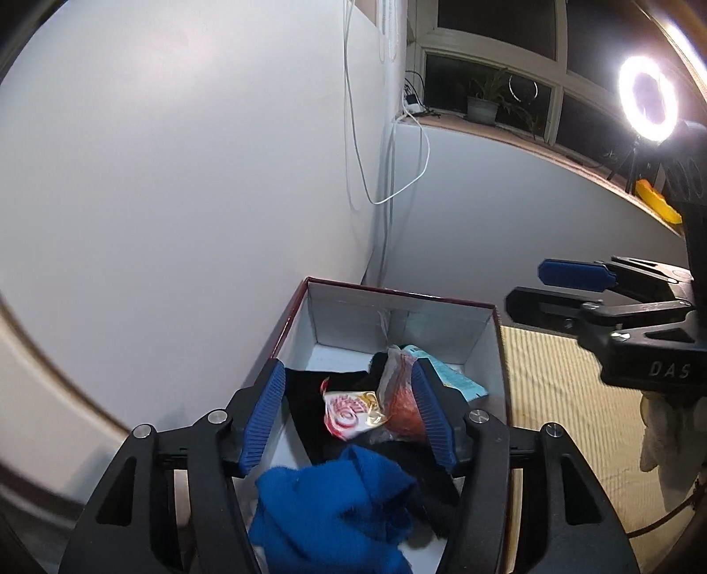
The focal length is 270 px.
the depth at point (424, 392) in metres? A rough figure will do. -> 0.10 m
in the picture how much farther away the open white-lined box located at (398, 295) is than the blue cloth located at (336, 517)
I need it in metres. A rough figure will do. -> 0.15 m
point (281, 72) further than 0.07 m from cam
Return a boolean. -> true
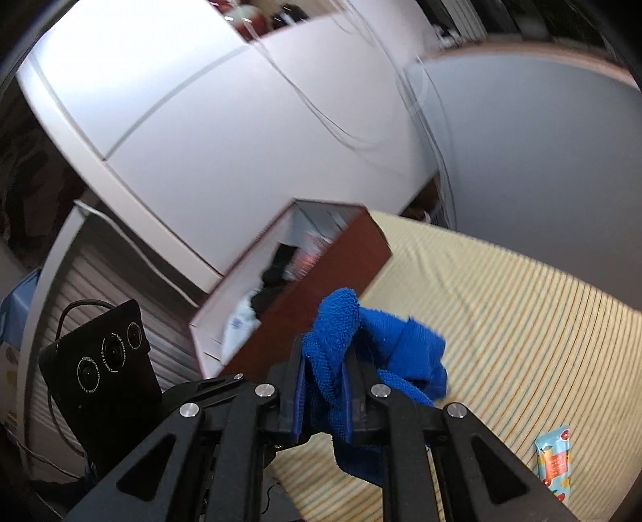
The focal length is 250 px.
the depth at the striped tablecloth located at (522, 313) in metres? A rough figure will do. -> 0.20 m
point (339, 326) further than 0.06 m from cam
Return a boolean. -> true
